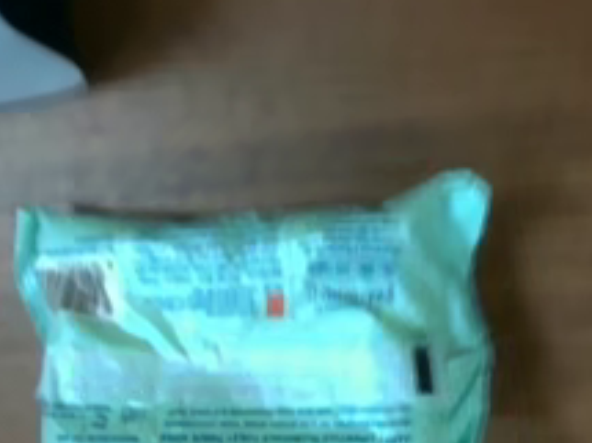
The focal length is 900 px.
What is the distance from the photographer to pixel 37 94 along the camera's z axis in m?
0.255

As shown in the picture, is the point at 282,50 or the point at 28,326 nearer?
the point at 282,50

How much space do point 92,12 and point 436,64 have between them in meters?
0.096

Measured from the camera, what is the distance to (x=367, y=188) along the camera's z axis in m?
0.226

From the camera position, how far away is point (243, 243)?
0.206 metres

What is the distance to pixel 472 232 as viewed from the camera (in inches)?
7.54

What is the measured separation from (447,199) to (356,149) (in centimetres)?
4.1

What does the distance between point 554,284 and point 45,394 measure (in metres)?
0.127

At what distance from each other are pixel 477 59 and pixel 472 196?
4.1cm

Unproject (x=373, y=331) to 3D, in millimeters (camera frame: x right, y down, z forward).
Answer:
(17, 24, 192)

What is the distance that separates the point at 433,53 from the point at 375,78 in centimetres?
1.6

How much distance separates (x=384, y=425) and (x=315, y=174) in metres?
0.070

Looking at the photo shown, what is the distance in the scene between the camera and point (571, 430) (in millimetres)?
213

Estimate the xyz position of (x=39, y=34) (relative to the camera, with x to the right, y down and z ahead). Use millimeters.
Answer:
(-63, -46, 225)

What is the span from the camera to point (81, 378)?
0.217 metres

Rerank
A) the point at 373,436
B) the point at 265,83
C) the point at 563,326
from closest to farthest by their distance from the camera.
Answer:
the point at 373,436, the point at 563,326, the point at 265,83

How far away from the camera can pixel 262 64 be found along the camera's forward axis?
23.3 cm

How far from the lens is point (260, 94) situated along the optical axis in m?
0.233

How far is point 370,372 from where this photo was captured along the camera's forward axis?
19.2cm

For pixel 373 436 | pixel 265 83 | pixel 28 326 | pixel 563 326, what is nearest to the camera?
pixel 373 436

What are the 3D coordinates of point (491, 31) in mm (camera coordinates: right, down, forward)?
(47, -45, 214)

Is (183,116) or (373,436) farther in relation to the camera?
(183,116)
